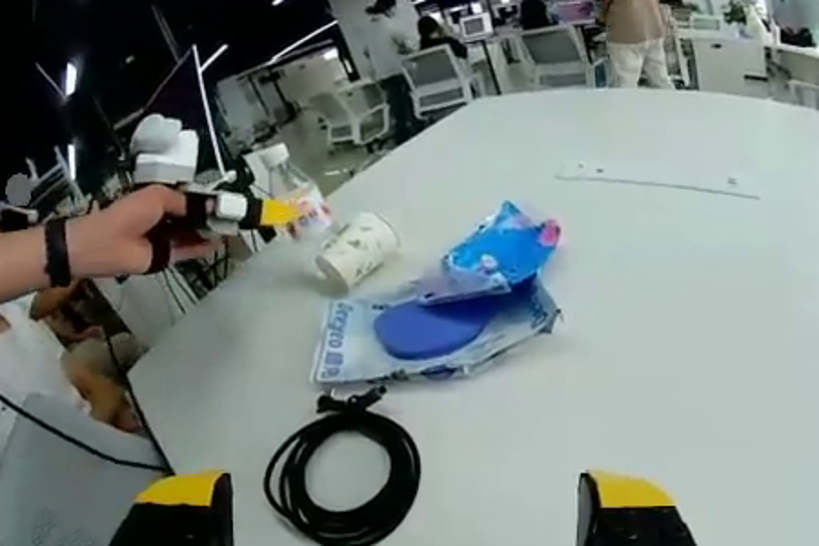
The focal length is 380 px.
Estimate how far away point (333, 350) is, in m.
0.34
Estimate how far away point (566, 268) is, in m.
0.33
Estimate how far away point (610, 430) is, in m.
0.20
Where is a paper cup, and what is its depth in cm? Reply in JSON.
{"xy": [366, 242], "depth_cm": 41.5}
